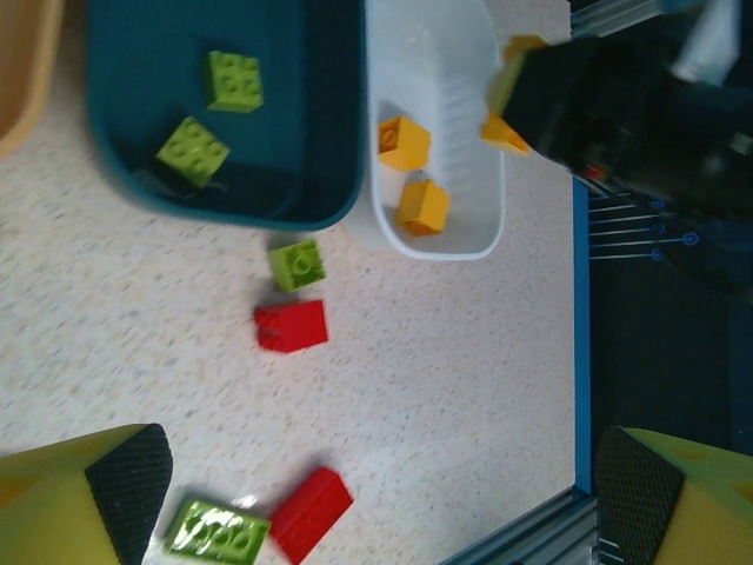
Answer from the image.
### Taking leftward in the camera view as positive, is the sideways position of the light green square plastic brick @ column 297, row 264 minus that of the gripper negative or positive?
Positive.

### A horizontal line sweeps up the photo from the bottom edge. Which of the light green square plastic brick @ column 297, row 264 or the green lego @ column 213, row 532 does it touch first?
The green lego.

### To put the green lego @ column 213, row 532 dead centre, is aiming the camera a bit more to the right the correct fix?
No.

